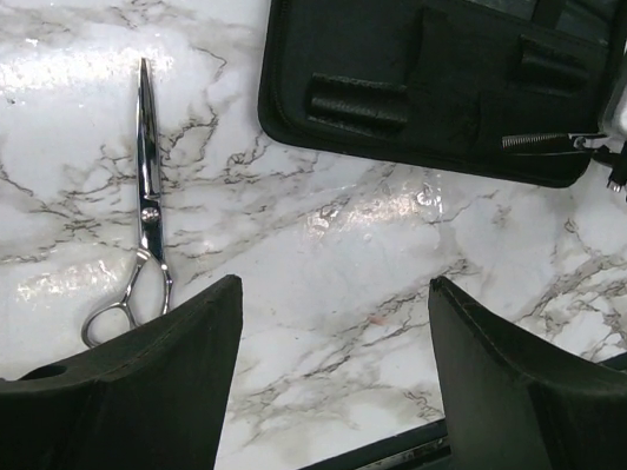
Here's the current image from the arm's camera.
**Question:** Along the gripper's axis, how far is the black pouch ahead of the jaws in centimetres? A rough figure will do. Answer in JSON.
**Answer:** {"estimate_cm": 15}

**Question:** Along the gripper's axis, how far is the plain scissors ahead of the jaws in centimetres? A rough figure will do. Answer in JSON.
**Answer:** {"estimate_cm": 8}

**Question:** how far sideways is the plain scissors from the tool tip
Measure in centimetres. A rough figure will do. Answer in JSON. Use signs: + is right.
**Answer:** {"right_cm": -9}

**Question:** Where does the black pouch sit laterally compared with the fingertips in centimetres? A rough figure will do. Answer in JSON. Use signs: + is right.
**Answer:** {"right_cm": 4}

